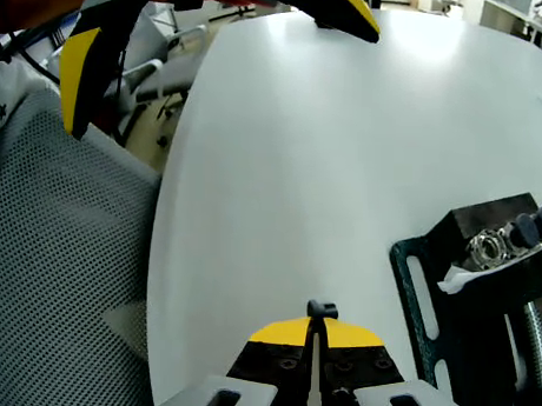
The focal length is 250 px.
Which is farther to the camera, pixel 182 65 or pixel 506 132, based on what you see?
pixel 182 65

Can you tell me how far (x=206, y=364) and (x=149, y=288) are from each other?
7.1cm

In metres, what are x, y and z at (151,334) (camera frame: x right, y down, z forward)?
(-0.088, 0.092, 0.146)

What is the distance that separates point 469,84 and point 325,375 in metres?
0.389

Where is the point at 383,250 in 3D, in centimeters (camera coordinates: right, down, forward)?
(7.3, 3.1, 15.0)

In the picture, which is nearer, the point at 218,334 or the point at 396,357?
the point at 396,357

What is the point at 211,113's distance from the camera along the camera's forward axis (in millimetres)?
271

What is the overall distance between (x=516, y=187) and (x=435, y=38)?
1.301 feet

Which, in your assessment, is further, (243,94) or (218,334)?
(243,94)

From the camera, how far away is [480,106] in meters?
0.214

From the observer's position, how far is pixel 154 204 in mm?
222

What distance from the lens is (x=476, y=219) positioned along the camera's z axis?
103 millimetres

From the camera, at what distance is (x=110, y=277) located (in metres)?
0.164

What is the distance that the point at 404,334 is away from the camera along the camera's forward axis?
11.7 centimetres

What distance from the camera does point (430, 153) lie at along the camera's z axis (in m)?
0.186

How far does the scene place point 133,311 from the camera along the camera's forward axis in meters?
0.169

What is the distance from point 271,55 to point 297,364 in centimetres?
38.9

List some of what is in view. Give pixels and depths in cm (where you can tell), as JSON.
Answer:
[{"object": "grey mesh chair seat", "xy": [40, 290]}, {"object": "small dark rubber stopper", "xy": [322, 310], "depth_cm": 11.7}]
